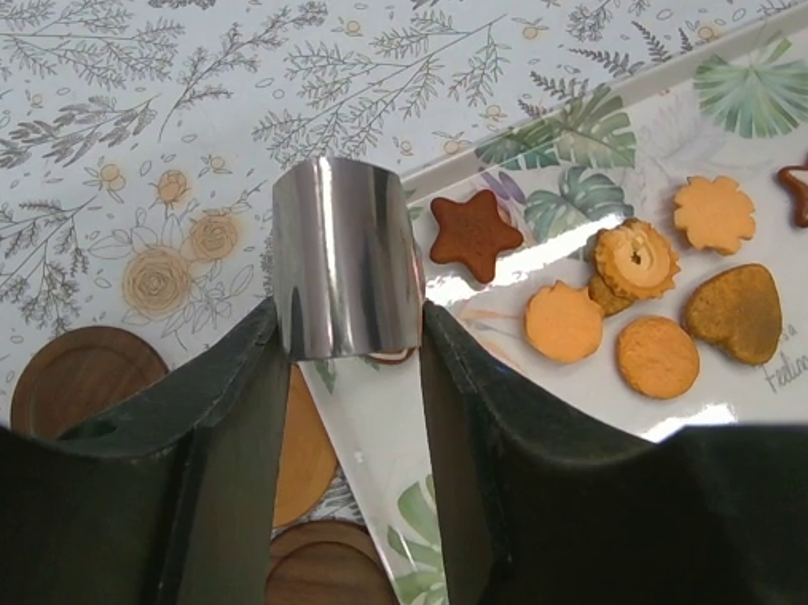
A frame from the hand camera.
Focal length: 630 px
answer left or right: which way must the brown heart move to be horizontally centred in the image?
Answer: left
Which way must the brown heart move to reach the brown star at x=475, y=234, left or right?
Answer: left
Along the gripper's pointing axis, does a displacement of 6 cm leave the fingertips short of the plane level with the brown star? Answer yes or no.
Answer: Yes.
